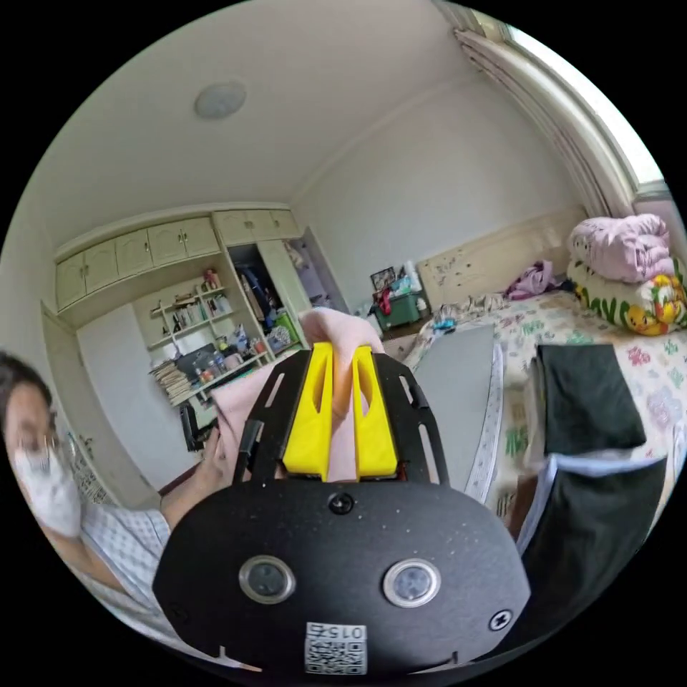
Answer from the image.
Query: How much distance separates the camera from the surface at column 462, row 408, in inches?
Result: 27.0 inches.
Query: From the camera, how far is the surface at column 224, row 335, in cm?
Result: 250.0 centimeters.
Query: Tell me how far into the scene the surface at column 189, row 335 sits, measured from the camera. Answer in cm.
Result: 220.3 centimeters.
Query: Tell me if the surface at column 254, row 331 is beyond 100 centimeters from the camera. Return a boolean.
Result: True
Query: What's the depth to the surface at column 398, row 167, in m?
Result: 1.842 meters.
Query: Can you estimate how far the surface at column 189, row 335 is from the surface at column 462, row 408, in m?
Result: 2.940 meters.
